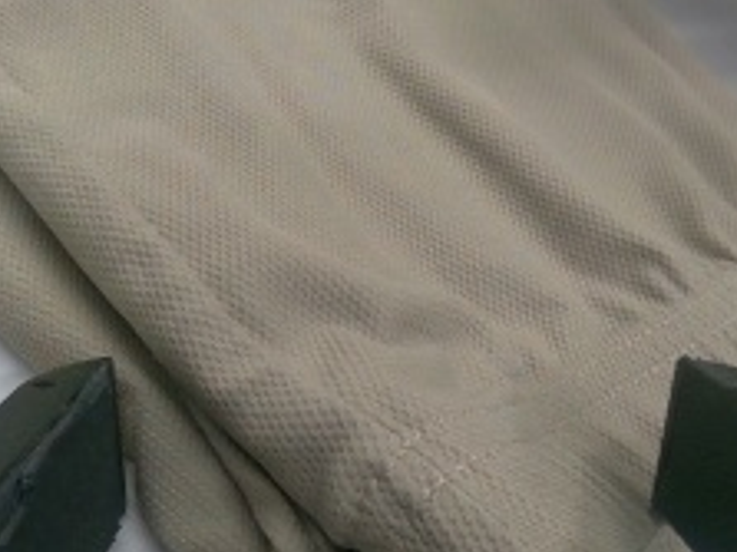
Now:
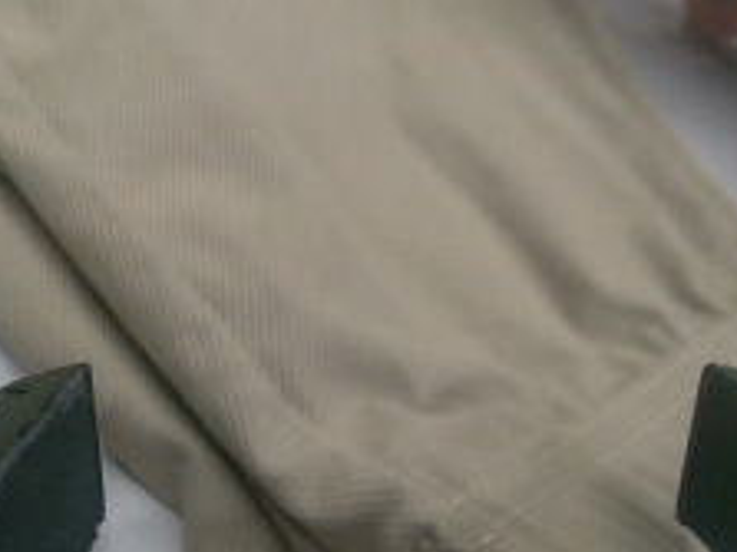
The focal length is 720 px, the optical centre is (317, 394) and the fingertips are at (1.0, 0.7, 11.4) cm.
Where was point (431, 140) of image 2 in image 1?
[408, 76]
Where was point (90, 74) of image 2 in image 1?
[52, 22]
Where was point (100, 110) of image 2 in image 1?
[61, 57]
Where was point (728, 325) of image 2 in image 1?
out of view
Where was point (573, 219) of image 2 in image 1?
[568, 161]
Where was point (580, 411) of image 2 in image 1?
[559, 360]
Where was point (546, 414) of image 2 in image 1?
[520, 362]
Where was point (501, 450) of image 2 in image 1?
[465, 392]
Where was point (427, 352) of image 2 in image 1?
[392, 284]
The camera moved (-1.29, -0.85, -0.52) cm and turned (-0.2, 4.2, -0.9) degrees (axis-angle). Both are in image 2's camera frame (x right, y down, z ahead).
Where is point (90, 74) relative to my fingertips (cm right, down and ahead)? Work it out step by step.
Same point in image 1: (52, 22)
Lens distortion: small
Without the rotation = (52, 22) rotated by (0.2, -4.2, 0.9) degrees = (-4, 3)
Shift in x = -4 - 90 = -94 px
Pixels from centre = -4 - 317 = -321 px
Depth = (focal length × move right - pixels from centre × move ahead) / shift = (720 × (-1.29) - (-321) × (-0.52)) / (-94) = (-928.8 - 166.92) / (-94) = -1095.72 / (-94) = 11.7 cm
Right of the camera = (x - centre x) × depth / focal length = (90 - 317) × 11.7 / 720 = -3.7 cm
Down from the camera = (y - centre y) × depth / focal length = (74 - 394) × 11.7 / 720 = -5.2 cm
From the fingertips = (right, down, depth) - fingertips = (-3.7, -5.2, 11.7) - (1.0, 0.7, 11.4) = (-4.7, -5.9, 0.3) cm
Would closing now pinch that exact spot? no
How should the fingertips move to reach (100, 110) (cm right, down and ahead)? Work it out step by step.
Same point in image 1: (61, 57)
Lens distortion: small
Without the rotation = (61, 57) rotated by (0.2, -4.2, 0.9) degrees = (5, 39)
Shift in x = 5 - 100 = -95 px
Pixels from centre = 5 - 317 = -312 px
Depth = (focal length × move right - pixels from centre × move ahead) / shift = (720 × (-1.29) - (-312) × (-0.52)) / (-95) = (-928.8 - 162.24) / (-95) = -1091.04 / (-95) = 11.5 cm
Right of the camera = (x - centre x) × depth / focal length = (100 - 317) × 11.5 / 720 = -3.5 cm
Down from the camera = (y - centre y) × depth / focal length = (110 - 394) × 11.5 / 720 = -4.5 cm
From the fingertips = (right, down, depth) - fingertips = (-3.5, -4.5, 11.5) - (1.0, 0.7, 11.4) = (-4.5, -5.2, 0.1) cm
Would closing now pinch that exact spot? no
